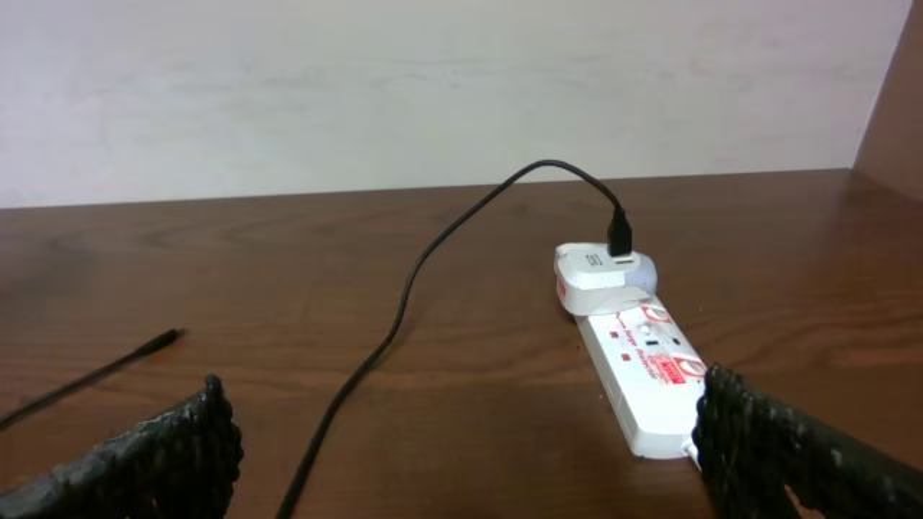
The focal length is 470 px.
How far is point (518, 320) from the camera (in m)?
0.378
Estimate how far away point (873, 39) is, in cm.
54.6
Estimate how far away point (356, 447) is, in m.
0.282
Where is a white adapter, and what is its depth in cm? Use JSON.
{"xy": [649, 365], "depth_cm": 29.6}
